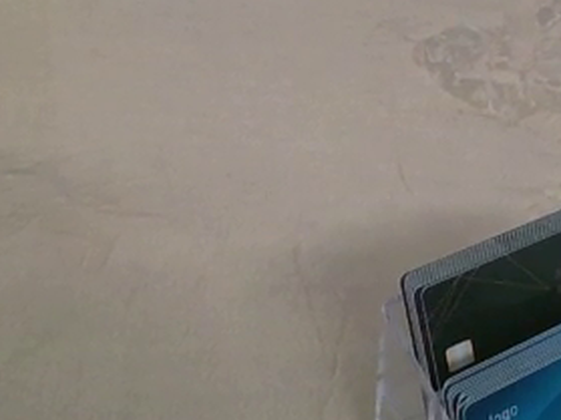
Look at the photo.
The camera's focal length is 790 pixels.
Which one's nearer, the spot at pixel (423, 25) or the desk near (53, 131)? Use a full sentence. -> Between the spot at pixel (423, 25) and the desk near (53, 131), the one that comes first in depth is the desk near (53, 131).
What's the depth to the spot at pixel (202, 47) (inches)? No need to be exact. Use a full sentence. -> The distance between the lens and the spot at pixel (202, 47) is 17 in.
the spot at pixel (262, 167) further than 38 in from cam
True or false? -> False
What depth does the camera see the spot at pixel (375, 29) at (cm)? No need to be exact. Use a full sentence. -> In this image, the depth of the spot at pixel (375, 29) is roughly 47 cm.
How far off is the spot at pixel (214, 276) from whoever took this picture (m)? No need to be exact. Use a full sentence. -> The spot at pixel (214, 276) sits 0.35 m from the camera.
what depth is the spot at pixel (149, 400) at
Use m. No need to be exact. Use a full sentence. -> The spot at pixel (149, 400) has a depth from the camera of 0.31 m.
